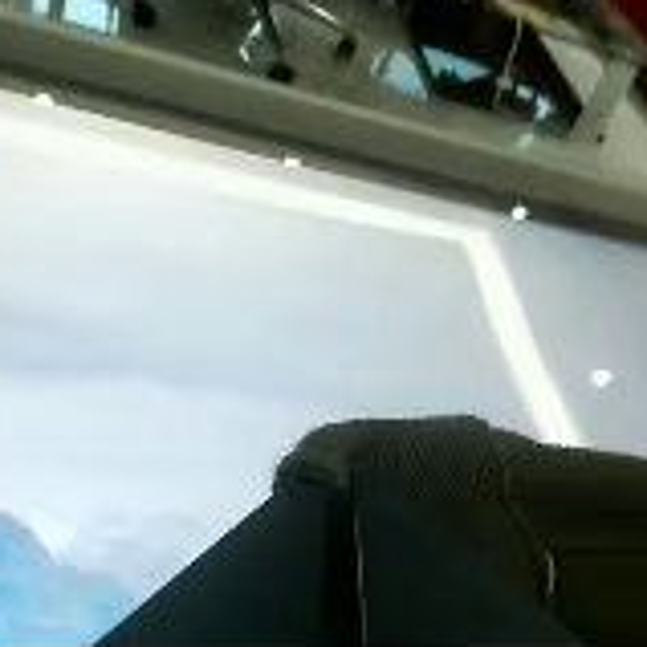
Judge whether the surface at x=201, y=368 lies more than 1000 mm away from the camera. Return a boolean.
false
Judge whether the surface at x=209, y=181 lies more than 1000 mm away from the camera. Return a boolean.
false
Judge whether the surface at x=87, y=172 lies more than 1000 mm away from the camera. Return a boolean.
false
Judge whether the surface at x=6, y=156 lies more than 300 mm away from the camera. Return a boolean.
true
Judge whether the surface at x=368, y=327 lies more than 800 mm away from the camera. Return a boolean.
false
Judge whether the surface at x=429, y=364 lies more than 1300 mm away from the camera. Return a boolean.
false
